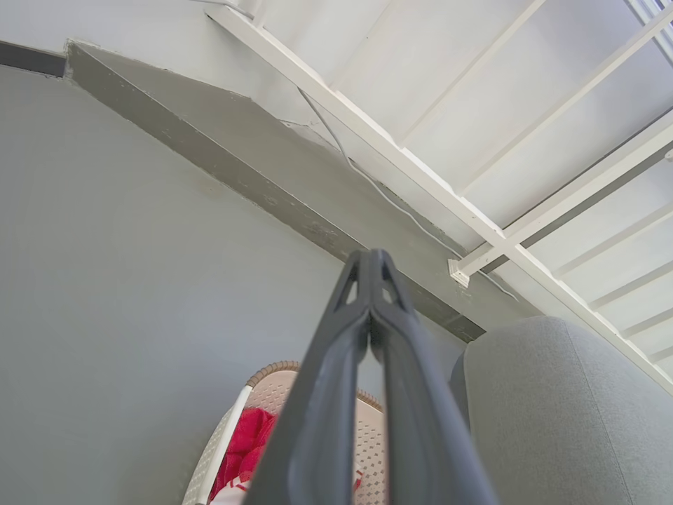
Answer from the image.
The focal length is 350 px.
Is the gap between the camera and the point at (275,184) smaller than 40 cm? no
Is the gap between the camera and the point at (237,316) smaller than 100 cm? yes
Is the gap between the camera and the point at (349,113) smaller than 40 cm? no
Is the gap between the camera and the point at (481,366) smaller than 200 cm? yes
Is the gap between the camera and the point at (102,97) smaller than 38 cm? no
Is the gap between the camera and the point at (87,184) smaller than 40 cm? no
